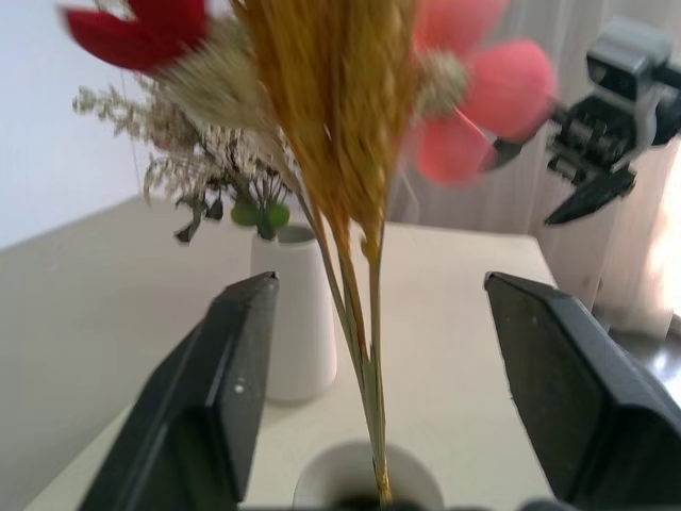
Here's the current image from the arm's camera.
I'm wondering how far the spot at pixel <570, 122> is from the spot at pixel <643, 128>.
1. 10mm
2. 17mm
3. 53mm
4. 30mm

3. 53mm

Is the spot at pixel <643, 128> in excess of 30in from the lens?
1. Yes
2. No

2. No

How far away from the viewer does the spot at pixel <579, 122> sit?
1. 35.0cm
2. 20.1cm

1. 35.0cm

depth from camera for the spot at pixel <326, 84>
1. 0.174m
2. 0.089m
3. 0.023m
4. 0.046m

2. 0.089m

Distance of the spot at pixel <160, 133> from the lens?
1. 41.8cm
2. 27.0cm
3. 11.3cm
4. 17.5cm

2. 27.0cm

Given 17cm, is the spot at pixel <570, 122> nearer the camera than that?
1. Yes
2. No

2. No

